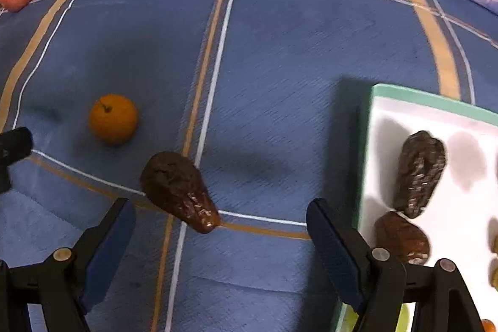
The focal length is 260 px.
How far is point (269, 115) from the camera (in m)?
0.175
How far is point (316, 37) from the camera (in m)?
0.190
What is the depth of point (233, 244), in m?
0.150
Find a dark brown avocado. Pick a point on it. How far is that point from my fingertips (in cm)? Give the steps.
Where the fingertips would meet: pixel (221, 203), depth: about 12.9 cm
Dark brown avocado: pixel (180, 191), depth: about 14.1 cm
Ahead = object depth - fingertip depth = 14.1 - 12.9 = 1.2 cm
Right of the fingertips: about -2.2 cm
Down from the fingertips: about -0.3 cm
Straight-line distance = sqrt(ahead^2 + right^2 + down^2) = sqrt(1.2^2 + (-2.2)^2 + (-0.3)^2) = 2.5 cm
